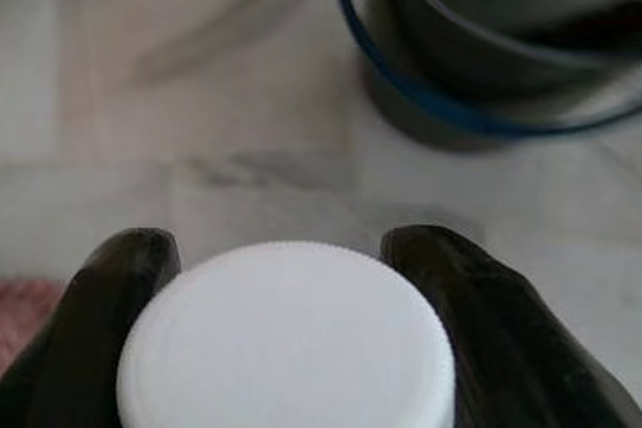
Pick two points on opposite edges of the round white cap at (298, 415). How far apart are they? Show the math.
Real span ≈ 3.0 cm
Endpoints: (122, 415), (451, 415)
Span in the image = 451 - 122 = 329 px
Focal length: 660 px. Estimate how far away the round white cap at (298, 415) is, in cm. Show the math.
Distance from the camera = focal length × real span / span in the image = 660 × 3.0 / 329 = 6.0 cm
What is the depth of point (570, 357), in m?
0.061
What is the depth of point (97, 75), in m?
0.750
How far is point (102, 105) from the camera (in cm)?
73.6
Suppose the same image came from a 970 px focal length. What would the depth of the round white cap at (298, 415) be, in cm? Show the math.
Distance from the camera = focal length × real span / span in the image = 970 × 3.0 / 329 = 8.8 cm
